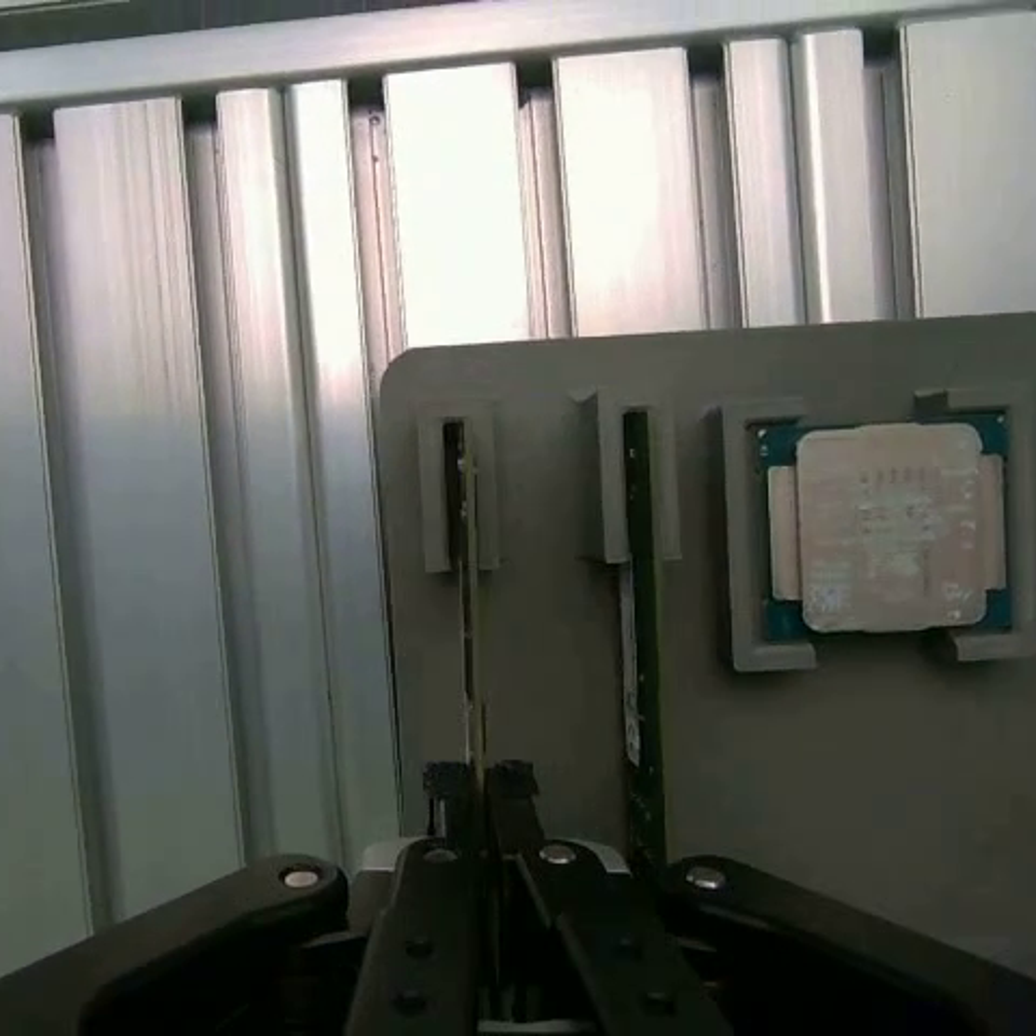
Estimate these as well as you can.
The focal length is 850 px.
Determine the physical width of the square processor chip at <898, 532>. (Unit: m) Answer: 0.038 meters.
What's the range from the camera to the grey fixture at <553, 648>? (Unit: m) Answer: 0.191 meters.
